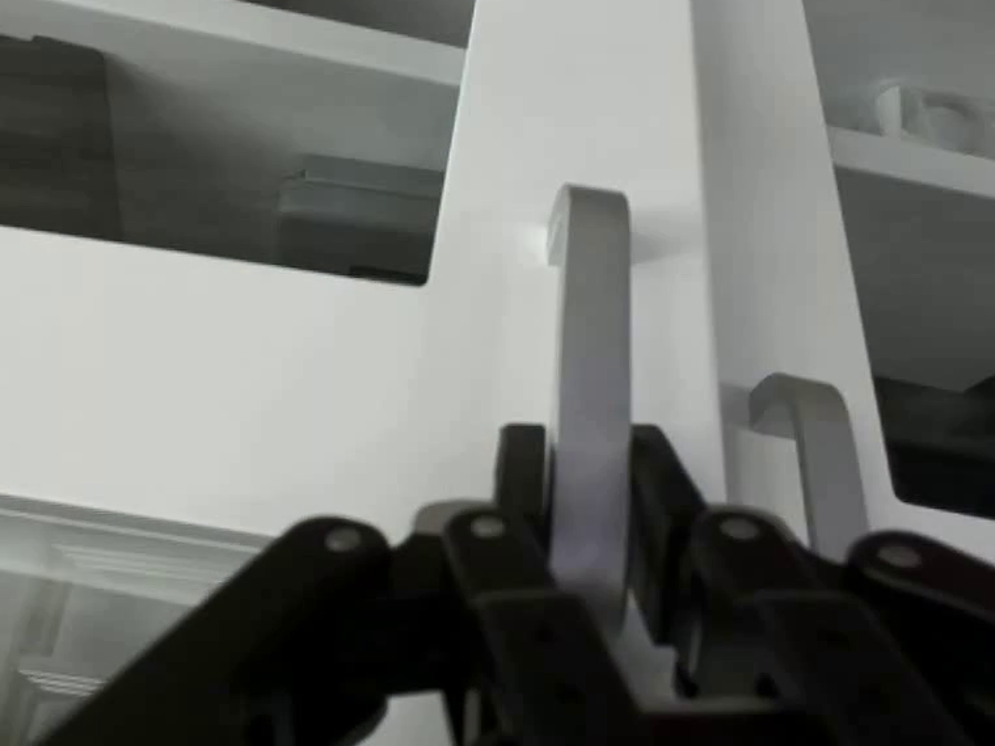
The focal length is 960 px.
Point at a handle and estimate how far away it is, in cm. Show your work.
Position in the image: (593, 312)
Edge pixels: (556, 405), (631, 405)
Span in pixels = 631 - 556 = 75 px
True span ~ 1.3 cm
Depth = focal length * true span / span in pixels = 960 * 1.3 / 75 = 16.6 cm
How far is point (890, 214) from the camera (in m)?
0.43
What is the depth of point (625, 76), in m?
0.25
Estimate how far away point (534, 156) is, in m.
0.23
